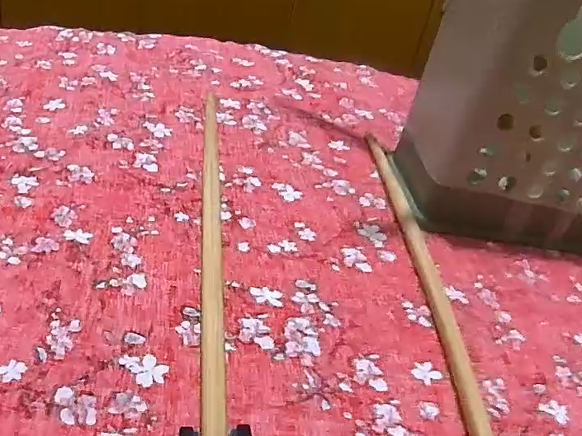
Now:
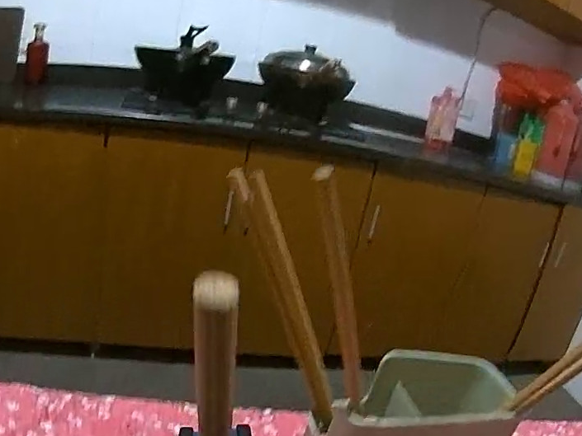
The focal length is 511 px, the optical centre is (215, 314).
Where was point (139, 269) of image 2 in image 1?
[189, 20]
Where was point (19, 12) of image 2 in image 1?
out of view
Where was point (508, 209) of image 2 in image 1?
out of view
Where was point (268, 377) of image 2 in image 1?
hidden
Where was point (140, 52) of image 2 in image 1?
out of view
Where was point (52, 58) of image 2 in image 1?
out of view
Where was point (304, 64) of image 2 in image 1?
out of view
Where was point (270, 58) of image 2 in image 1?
out of view
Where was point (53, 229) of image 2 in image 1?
out of view
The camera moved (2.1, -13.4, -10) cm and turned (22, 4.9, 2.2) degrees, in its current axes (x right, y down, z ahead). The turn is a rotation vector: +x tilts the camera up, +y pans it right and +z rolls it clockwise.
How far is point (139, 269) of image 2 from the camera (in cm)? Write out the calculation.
Match in image 1: (189, 20)
Lens distortion: too large to triangulate
Depth by eye ≈ 143.0 cm
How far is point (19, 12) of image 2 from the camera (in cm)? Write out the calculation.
Match in image 1: out of view, so can't triangulate
Depth by eye ≈ 147.5 cm
